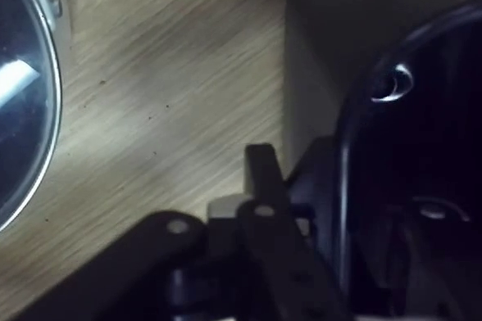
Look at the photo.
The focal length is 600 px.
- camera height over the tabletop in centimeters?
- The lens's height over the tabletop is 29.2 cm.
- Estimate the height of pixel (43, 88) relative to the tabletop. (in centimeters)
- Relative to the tabletop, the height of pixel (43, 88) is 8.7 cm.
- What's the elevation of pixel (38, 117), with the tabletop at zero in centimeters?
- Measured up from the tabletop, pixel (38, 117) is at 8.7 cm.
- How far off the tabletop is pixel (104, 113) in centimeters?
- Relative to the tabletop, the height of pixel (104, 113) is 0.0 cm.
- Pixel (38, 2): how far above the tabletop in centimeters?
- Measured up from the tabletop, pixel (38, 2) is at 8.5 cm.
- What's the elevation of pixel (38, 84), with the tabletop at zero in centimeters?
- Relative to the tabletop, the height of pixel (38, 84) is 8.7 cm.
